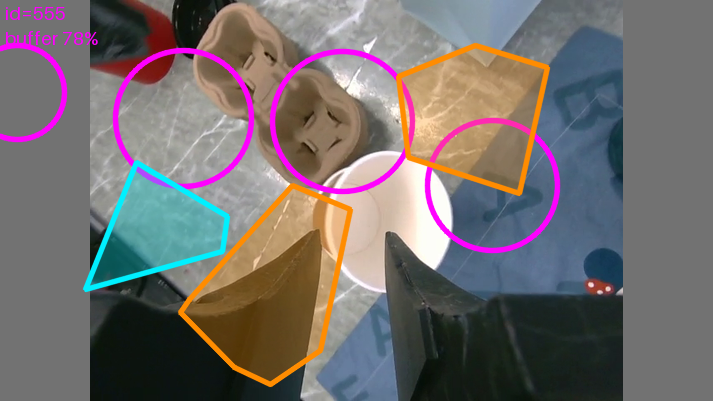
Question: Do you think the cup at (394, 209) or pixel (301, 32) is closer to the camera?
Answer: cup at (394, 209)

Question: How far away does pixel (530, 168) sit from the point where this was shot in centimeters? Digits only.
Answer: 32.0

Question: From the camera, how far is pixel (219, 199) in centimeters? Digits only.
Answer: 44.9

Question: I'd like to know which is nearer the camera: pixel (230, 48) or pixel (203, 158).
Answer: pixel (230, 48)

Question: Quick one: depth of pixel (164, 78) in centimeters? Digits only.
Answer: 47.1

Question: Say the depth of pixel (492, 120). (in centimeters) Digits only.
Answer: 33.3

